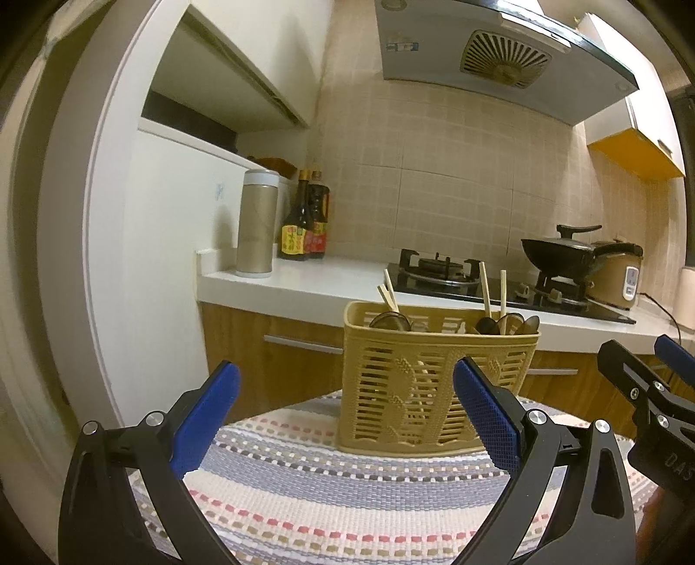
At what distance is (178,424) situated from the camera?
61mm

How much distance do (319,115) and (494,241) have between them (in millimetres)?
837

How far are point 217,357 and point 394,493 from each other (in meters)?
0.436

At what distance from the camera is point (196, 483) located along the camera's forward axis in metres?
0.156

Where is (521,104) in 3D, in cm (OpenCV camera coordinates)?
(72.6, -76.2, 72.8)

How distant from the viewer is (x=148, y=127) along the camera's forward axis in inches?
9.75

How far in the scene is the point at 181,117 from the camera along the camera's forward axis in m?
0.614

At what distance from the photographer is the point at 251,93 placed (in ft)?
1.952

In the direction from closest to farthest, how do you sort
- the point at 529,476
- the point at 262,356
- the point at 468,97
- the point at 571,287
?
the point at 529,476 < the point at 262,356 < the point at 571,287 < the point at 468,97

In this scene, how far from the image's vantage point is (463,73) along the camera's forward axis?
0.679 m

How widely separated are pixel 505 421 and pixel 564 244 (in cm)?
71.4

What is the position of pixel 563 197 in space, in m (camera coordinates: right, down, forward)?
(0.891, -0.368, 0.777)

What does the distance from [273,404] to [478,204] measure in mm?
916

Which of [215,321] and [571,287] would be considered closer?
[215,321]

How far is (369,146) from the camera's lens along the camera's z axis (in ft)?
2.931

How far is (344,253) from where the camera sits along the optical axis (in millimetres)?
986

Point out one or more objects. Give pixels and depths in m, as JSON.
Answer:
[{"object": "tan slatted plastic utensil basket", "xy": [435, 383], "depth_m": 0.210}, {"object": "striped woven mat", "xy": [348, 487], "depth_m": 0.189}]

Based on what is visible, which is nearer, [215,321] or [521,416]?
[521,416]
